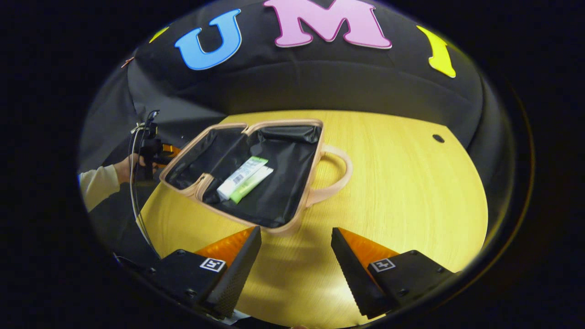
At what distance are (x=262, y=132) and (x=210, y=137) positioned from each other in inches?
8.59

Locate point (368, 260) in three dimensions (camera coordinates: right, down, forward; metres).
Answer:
(0.053, 0.074, 0.074)

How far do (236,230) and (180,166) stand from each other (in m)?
0.32

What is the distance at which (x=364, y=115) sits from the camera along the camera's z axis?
50.4cm

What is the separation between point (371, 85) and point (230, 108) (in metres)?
0.63

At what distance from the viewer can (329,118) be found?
1.686ft

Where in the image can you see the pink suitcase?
(283, 226)

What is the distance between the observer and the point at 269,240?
243 millimetres

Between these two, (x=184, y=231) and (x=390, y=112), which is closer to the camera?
(x=184, y=231)

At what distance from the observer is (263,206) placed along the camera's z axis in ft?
0.98

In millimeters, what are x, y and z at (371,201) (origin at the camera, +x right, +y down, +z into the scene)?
(159, 76, 263)

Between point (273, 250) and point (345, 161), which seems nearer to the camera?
point (273, 250)

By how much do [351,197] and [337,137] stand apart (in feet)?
0.76

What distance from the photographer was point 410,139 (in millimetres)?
372

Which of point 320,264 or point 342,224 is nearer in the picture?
point 320,264

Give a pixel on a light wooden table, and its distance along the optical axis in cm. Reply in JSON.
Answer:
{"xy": [411, 192], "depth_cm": 24.9}

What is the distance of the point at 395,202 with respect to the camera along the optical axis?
0.807 ft

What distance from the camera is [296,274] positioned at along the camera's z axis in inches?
7.43

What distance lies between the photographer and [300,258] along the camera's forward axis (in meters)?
0.21
